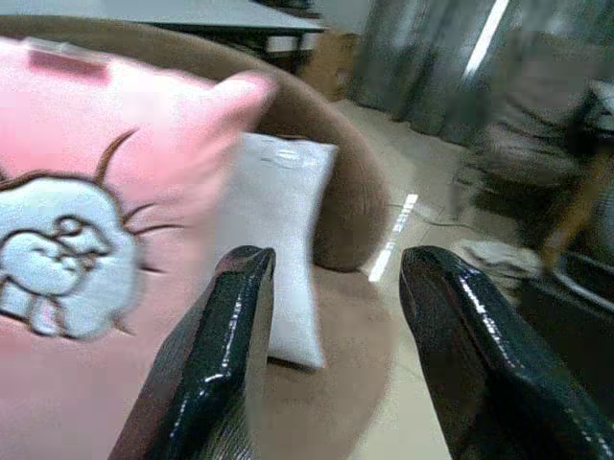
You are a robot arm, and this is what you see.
Prompt: Tell me: point <272, 262> or point <149, 240>, which is nearer the camera? Reply in plain English.
Response: Of point <272, 262> and point <149, 240>, the shallower in depth is point <272, 262>.

Prompt: Next, the distance between point <272, 262> and point <112, 150>. I need it in centimeters. Round it. Reply in plain English.
Response: Point <272, 262> and point <112, 150> sit about 16 cm from each other.

Prompt: Tell me the depth offset from point <109, 324> to point <366, 392>. I need it in centimeters. Round it. Reply in plain English.
Response: The extra depth of point <366, 392> over point <109, 324> is 37 cm.

Prompt: Camera-to-point <283, 164> range? I need it in centimeters. Round it. Reply in plain English.
Response: From the viewpoint of this photo, point <283, 164> is 67 cm away.

Prompt: How much is the distance from point <109, 324> to point <283, 164>? I need it in centimeters. Round it. Reply in plain English.
Response: Point <109, 324> and point <283, 164> sit about 47 cm from each other.

Prompt: Less than 11 cm between the lens and point <112, 150>? Reply YES or NO.
Response: NO

Prompt: How far from the camera would you say point <307, 314> is? I need it in centimeters. Round it. Reply in plain English.
Response: The camera sees point <307, 314> at a depth of 57 cm.

